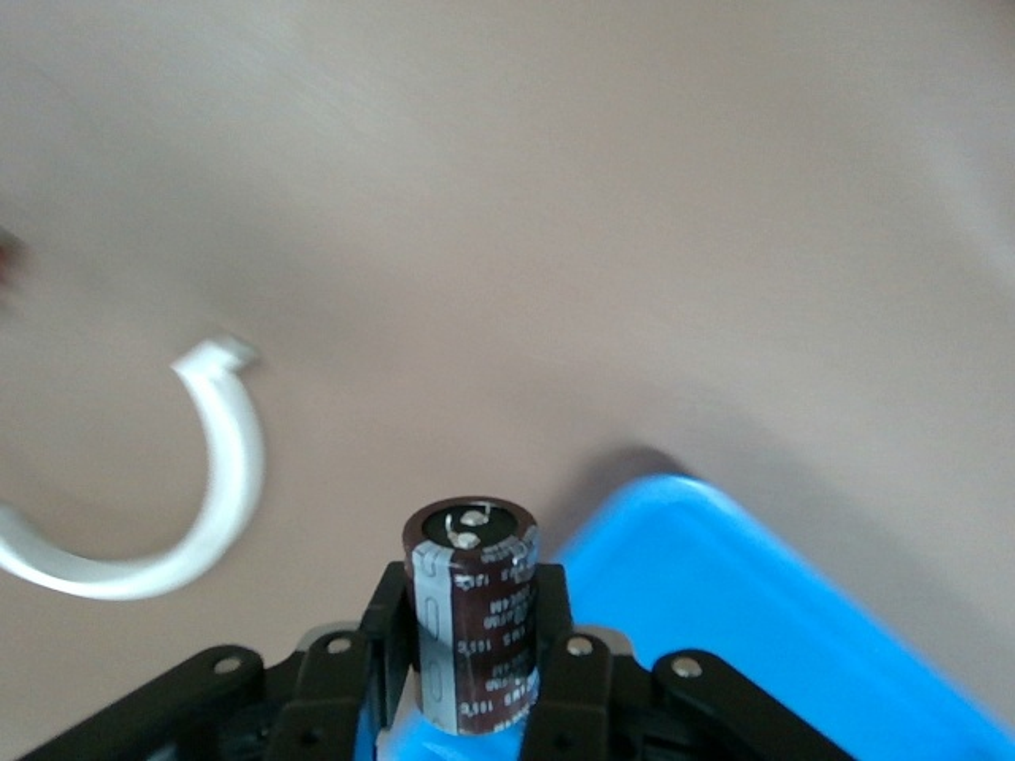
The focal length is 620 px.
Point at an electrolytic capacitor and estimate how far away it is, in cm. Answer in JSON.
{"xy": [471, 612], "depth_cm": 12.6}
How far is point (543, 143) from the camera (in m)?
0.31
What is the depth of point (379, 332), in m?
0.33
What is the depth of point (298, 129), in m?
0.31
